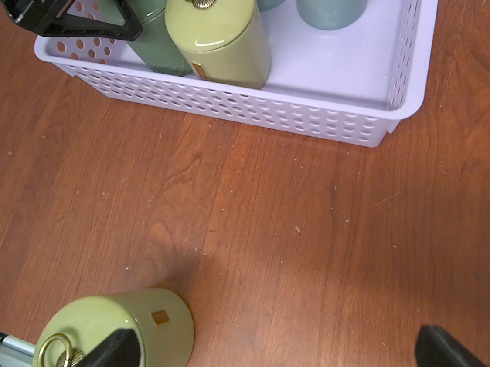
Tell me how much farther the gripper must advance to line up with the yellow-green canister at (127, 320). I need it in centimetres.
approx. 6.9 cm
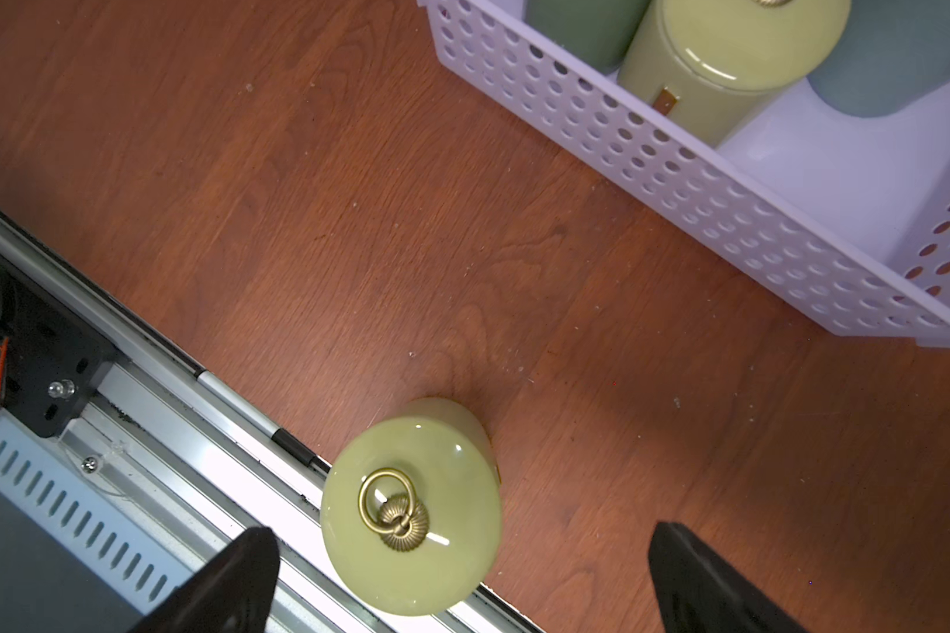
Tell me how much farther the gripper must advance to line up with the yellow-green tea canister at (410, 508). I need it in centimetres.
approx. 4.7 cm
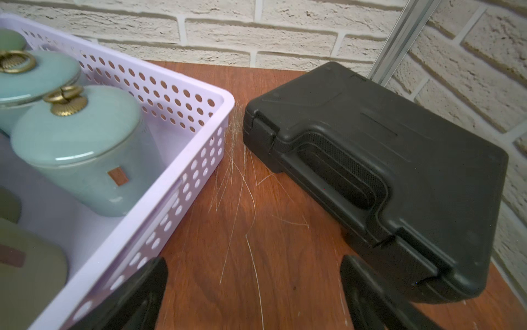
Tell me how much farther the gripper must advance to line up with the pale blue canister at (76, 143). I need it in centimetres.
approx. 5.0 cm
